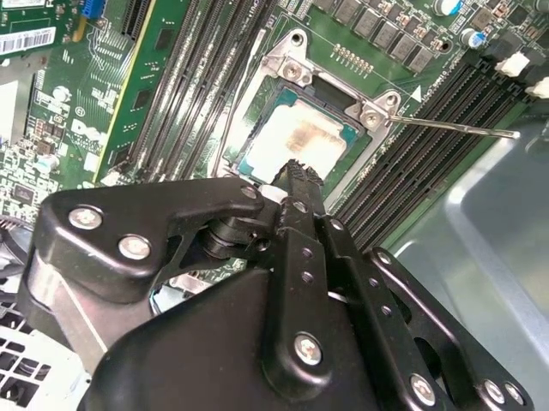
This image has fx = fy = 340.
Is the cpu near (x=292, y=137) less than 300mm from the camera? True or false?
True.
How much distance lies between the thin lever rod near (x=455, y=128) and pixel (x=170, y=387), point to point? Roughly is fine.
130mm.
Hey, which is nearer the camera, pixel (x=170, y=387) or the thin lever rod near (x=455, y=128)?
Pixel (x=170, y=387).
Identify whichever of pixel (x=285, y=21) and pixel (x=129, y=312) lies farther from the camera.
Pixel (x=285, y=21).
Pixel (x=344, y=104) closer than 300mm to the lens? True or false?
True.
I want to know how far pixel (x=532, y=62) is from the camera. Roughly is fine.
151mm.
